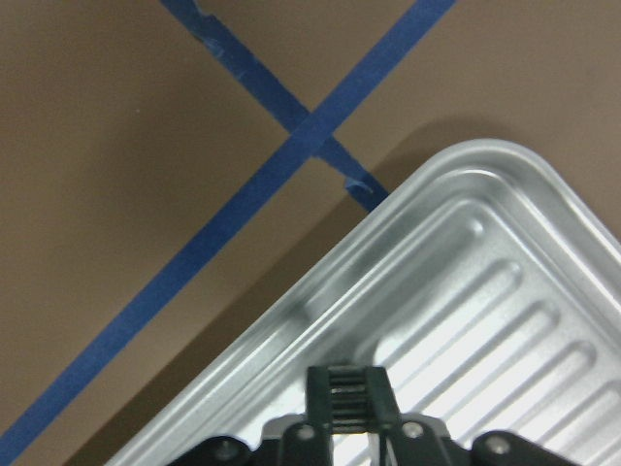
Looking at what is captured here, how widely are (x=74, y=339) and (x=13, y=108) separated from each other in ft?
0.28

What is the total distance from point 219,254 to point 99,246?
43 mm

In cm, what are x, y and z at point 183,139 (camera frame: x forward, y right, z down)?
(15.7, -4.5, -3.3)

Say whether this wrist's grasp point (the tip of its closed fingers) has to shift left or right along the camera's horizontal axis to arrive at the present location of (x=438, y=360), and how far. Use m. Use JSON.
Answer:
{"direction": "right", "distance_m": 0.033}

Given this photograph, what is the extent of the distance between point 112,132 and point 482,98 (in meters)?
0.13

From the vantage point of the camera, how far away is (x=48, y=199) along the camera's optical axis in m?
0.16

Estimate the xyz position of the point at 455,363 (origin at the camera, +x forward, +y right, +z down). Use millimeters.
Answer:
(162, 51, 47)

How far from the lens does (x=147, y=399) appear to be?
0.549 feet

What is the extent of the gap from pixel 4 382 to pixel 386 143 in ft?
0.55

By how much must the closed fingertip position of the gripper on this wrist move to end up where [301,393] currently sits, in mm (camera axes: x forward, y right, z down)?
(4, -16, 1)

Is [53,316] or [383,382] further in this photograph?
[53,316]

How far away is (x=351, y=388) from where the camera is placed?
14.6 cm

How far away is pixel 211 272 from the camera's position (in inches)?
6.38

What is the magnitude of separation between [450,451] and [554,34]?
0.446 ft

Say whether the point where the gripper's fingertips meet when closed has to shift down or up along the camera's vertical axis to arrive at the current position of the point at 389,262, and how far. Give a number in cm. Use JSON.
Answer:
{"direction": "up", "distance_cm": 4.7}

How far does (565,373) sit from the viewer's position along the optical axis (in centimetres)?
16.2

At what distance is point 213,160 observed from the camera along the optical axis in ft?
0.52

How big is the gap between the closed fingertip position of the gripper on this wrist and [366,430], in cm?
2.0

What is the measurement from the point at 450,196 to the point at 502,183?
0.02 m

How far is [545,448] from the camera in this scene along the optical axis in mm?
165

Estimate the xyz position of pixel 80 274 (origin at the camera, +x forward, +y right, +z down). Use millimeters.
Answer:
(163, -84, 15)

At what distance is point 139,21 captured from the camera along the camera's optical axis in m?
0.15

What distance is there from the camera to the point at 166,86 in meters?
0.16
